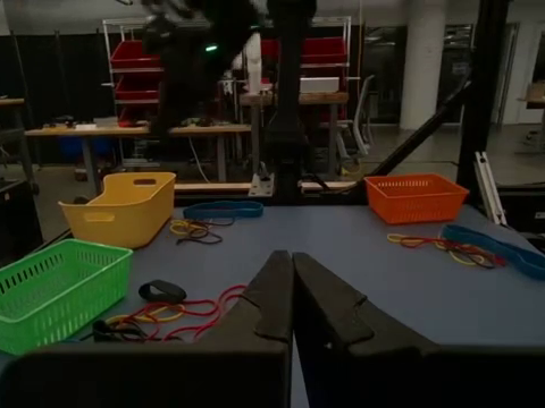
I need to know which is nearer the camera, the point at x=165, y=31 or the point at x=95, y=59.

the point at x=165, y=31

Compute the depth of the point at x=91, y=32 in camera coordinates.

403.1 cm

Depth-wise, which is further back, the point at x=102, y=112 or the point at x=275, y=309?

the point at x=102, y=112

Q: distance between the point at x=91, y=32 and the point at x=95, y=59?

29.7 cm

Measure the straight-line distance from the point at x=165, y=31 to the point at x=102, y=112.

422.9 cm

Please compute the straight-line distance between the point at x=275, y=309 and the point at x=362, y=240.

53.9 cm

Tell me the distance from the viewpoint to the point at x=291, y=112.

72.7 cm

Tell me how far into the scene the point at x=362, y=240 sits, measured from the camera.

58.9 cm

